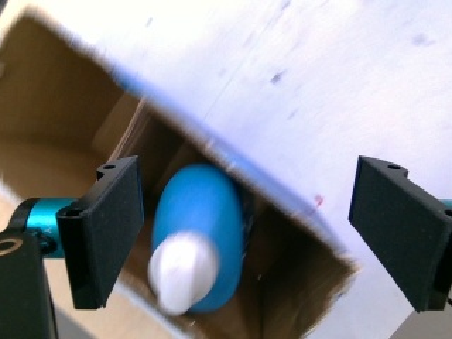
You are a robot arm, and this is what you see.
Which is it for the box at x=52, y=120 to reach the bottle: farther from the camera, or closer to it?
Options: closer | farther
closer
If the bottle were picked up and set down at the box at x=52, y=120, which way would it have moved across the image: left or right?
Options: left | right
left
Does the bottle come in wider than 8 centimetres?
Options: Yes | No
No
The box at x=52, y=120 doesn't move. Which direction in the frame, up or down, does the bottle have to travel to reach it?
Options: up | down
up
